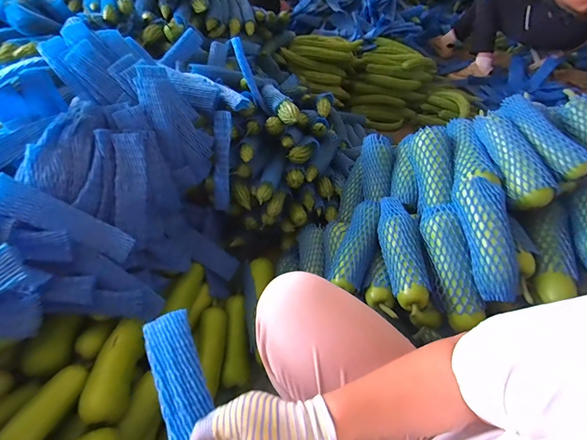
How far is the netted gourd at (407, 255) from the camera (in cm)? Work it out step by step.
Endpoints: (390, 196), (415, 314)
Physical size ≈ 25.0 cm
Size in the image = √((415 − 390)² + (314 − 196)²) = 121 px
Focal length ≈ 330 px
Distance = focal length × physical size / size in the image = 330 × 25.0 / 121 = 68.2 cm
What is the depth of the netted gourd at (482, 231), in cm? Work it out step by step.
Endpoints: (473, 176), (505, 302)
Physical size ≈ 23.8 cm
Size in the image = √((505 − 473)² + (302 − 176)²) = 130 px
Distance = focal length × physical size / size in the image = 330 × 23.8 / 130 = 60.4 cm
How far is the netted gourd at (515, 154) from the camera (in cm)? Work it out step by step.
Endpoints: (492, 112), (540, 207)
Physical size ≈ 22.3 cm
Size in the image = √((540 − 492)² + (207 − 112)²) = 106 px
Distance = focal length × physical size / size in the image = 330 × 22.3 / 106 = 69.4 cm
